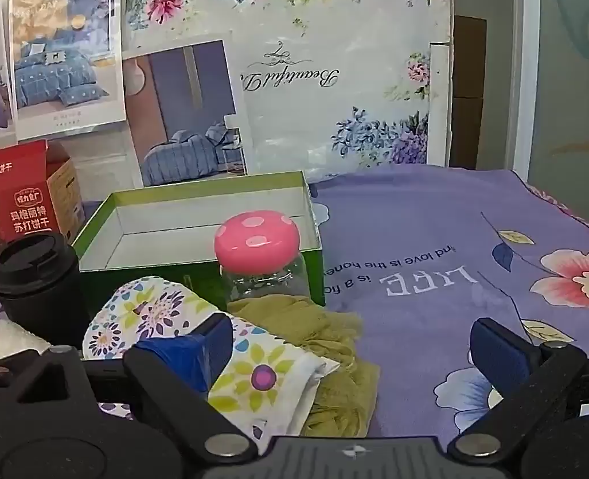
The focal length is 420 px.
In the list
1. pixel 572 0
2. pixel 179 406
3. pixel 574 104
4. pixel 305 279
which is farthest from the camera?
pixel 574 104

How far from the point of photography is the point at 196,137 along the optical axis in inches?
25.01

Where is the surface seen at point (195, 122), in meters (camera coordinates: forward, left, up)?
(0.622, 0.154, 0.175)

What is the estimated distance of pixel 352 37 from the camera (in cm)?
59.0

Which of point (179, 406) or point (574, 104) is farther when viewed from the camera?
point (574, 104)

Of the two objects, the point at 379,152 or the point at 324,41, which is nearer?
the point at 324,41

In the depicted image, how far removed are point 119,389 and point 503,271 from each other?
1.477 ft

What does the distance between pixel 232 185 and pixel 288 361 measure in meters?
0.411

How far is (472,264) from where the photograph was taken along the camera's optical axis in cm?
45.8

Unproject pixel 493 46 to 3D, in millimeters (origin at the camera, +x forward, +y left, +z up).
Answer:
(1465, -789, 784)

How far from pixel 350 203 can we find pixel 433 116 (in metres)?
0.216

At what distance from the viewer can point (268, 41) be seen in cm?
58.1

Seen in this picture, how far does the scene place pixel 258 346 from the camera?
207mm

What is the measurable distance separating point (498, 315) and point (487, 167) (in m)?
1.531

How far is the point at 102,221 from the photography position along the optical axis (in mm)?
533

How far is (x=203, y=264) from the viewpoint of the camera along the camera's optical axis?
0.389 meters

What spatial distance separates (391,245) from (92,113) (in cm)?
48.1

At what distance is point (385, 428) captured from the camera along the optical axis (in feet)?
0.913

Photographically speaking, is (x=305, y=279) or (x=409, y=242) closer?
(x=305, y=279)

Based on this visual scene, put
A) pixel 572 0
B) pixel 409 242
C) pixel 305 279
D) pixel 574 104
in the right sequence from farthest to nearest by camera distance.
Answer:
pixel 574 104 > pixel 572 0 > pixel 409 242 > pixel 305 279

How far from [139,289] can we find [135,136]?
1.322ft

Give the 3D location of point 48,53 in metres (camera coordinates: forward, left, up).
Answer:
(0.544, 0.399, 0.279)

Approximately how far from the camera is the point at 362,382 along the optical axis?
24.4cm
